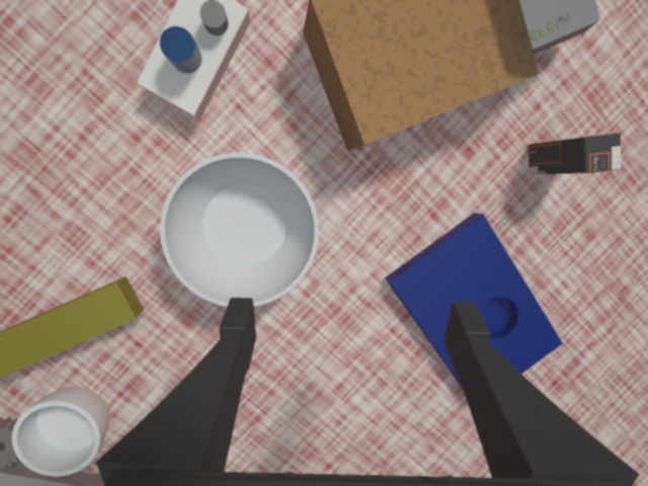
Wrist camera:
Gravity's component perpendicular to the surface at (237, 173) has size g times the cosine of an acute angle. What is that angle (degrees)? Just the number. 59
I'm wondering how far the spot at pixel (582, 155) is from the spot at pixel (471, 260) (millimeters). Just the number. 90
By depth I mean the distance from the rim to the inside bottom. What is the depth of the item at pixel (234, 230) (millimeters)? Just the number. 32
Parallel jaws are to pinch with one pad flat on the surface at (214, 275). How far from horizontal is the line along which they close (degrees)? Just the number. 29
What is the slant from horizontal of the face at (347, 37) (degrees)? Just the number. 0
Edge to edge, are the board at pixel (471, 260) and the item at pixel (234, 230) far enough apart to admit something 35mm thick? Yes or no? Yes.
